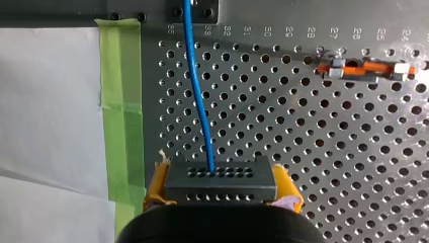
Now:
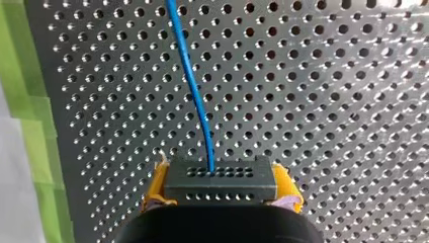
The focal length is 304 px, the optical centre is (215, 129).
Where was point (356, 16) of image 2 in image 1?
out of view
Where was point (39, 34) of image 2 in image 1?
[151, 139]
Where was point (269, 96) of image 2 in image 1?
[349, 218]
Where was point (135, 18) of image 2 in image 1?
[236, 138]
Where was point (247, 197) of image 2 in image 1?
moved
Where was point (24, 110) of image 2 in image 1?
[122, 196]
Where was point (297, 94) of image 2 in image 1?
[378, 222]
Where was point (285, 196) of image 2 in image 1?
on the gripper
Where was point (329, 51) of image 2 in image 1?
[413, 190]
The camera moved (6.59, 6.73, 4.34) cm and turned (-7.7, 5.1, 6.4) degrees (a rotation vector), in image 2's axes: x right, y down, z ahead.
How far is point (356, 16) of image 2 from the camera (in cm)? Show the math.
Same point in image 1: out of view, so can't triangulate
Estimated depth ≈ 26.2 cm
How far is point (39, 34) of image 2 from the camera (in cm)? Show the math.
Same point in image 1: (151, 139)
Lens distortion: small
Corrected for the turn = (151, 139) rotated by (7.7, -5.1, -6.4) degrees = (121, 107)
Disparity in x = 121 - 39 = 82 px
Pixels from centre = 121 - 215 = -94 px
Depth = (focal length · move right - pixels from centre · move ahead) / disparity = (304 · 6.59 - (-94) · 4.34) / 82 = (2003.36 - (-407.96)) / 82 = 2411.32 / 82 = 29.4 cm
